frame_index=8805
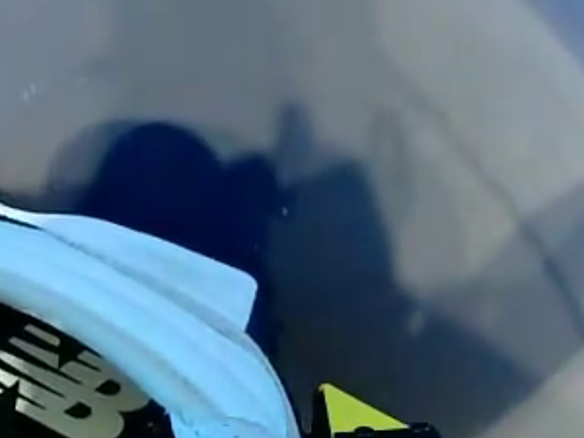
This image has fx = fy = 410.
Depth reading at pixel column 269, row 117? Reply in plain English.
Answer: The camera is separated from pixel column 269, row 117 by 16.2 cm.
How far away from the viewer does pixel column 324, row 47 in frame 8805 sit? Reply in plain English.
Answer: From the lens, pixel column 324, row 47 in frame 8805 is about 16.8 cm away.
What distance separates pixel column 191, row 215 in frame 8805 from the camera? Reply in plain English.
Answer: Pixel column 191, row 215 in frame 8805 has a depth from the camera of 15.5 cm.
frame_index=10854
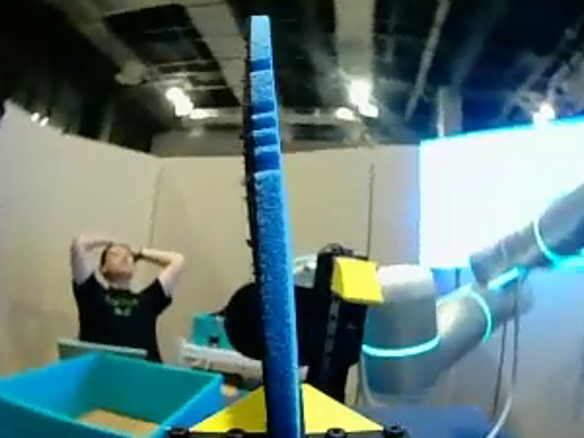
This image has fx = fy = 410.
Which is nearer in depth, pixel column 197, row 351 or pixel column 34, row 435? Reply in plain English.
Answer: Pixel column 197, row 351 and pixel column 34, row 435 differ in depth, and the closer of them is pixel column 34, row 435.
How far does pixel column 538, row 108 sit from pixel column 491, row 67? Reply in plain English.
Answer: Measured point to point, pixel column 491, row 67 and pixel column 538, row 108 are 96.2 cm apart.
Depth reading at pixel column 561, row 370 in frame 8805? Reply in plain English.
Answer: Pixel column 561, row 370 in frame 8805 appears at a camera distance of 20.6 cm.
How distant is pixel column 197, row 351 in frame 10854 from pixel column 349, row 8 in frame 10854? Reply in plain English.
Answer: Taking depth into account, pixel column 349, row 8 in frame 10854 and pixel column 197, row 351 in frame 10854 are 387.9 cm apart.
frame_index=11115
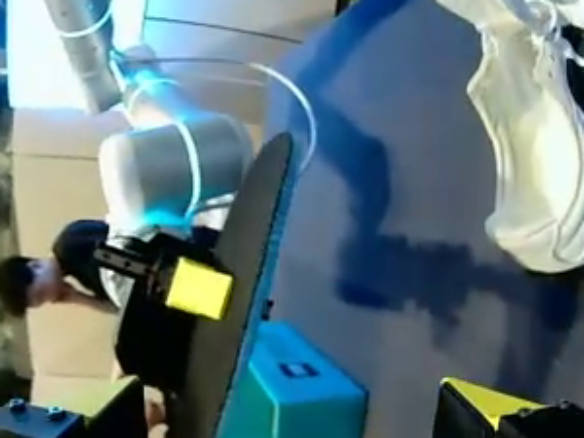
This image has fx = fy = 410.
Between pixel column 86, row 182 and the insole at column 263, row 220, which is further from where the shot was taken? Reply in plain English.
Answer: Measured from the camera, the farther of the insole at column 263, row 220 and pixel column 86, row 182 is pixel column 86, row 182.
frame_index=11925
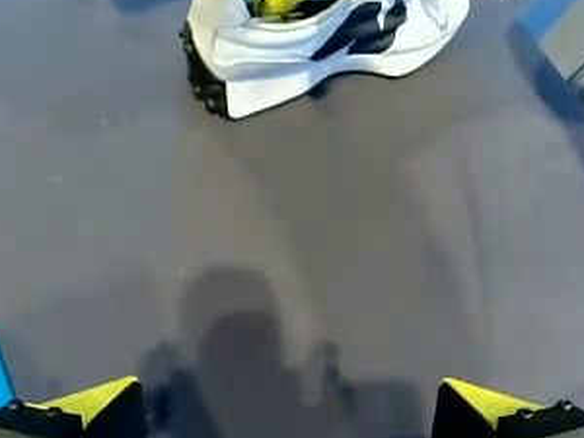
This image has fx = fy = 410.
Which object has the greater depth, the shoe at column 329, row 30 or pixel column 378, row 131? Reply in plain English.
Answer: Seen from the camera, of the shoe at column 329, row 30 and pixel column 378, row 131 the further one is pixel column 378, row 131.
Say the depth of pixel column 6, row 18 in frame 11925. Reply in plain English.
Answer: Pixel column 6, row 18 in frame 11925 is at a depth of 33.9 cm.
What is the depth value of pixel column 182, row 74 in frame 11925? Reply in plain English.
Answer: The camera depth at pixel column 182, row 74 in frame 11925 is 33.6 cm.
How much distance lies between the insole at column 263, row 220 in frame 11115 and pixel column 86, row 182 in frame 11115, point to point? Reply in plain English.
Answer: A string stretched from the insole at column 263, row 220 in frame 11115 to pixel column 86, row 182 in frame 11115 would measure 231.3 cm.
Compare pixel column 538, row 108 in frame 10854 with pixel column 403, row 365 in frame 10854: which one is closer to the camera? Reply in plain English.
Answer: Pixel column 538, row 108 in frame 10854 and pixel column 403, row 365 in frame 10854 differ in depth, and the closer of them is pixel column 403, row 365 in frame 10854.
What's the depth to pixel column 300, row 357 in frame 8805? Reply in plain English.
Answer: From where the picture was taken, pixel column 300, row 357 in frame 8805 is about 16.5 cm away.
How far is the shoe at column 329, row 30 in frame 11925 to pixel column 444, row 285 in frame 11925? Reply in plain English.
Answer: The estimated distance from pixel column 444, row 285 in frame 11925 to the shoe at column 329, row 30 in frame 11925 is 21.4 cm.
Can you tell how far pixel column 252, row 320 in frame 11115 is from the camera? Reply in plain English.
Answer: The distance between the lens and pixel column 252, row 320 in frame 11115 is 15.5 cm.
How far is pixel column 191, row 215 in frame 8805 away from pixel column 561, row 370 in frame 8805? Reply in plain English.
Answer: A string stretched from pixel column 191, row 215 in frame 8805 to pixel column 561, row 370 in frame 8805 would measure 23.5 cm.
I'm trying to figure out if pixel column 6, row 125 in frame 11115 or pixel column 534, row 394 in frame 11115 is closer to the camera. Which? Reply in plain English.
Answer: Looking at pixel column 6, row 125 in frame 11115 and pixel column 534, row 394 in frame 11115, the camera sits closer to pixel column 534, row 394 in frame 11115.
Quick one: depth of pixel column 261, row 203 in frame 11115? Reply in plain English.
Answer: Along the camera's viewing axis, pixel column 261, row 203 in frame 11115 is 19.0 cm out.
